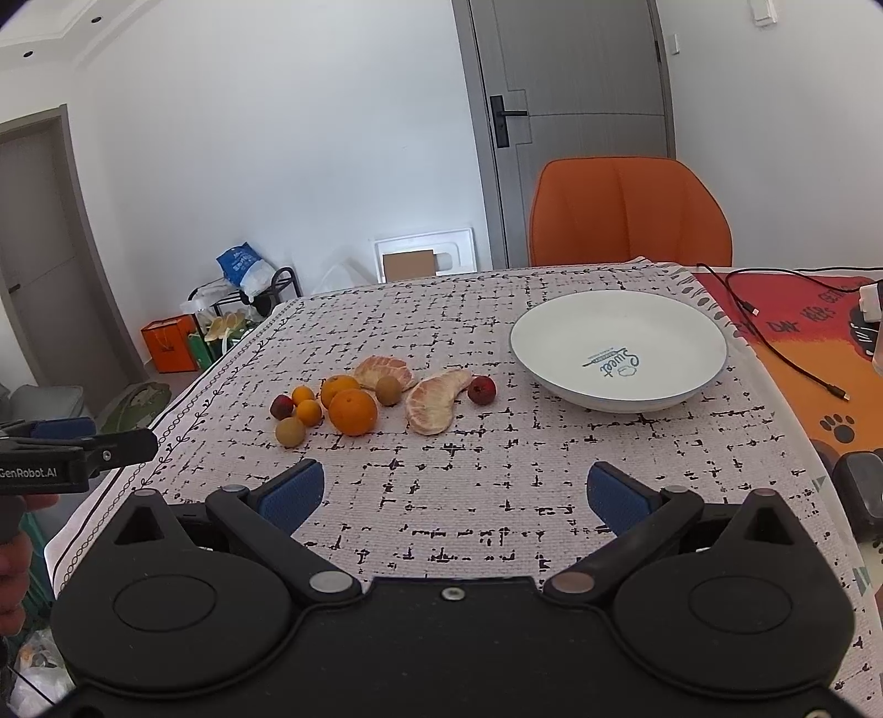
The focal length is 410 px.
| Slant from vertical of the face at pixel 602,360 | 90 degrees |
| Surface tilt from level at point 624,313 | 41 degrees |
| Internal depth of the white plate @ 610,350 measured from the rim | 1.3 inches |
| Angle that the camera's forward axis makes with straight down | 60 degrees |
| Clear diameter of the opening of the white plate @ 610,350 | 7.2 inches |
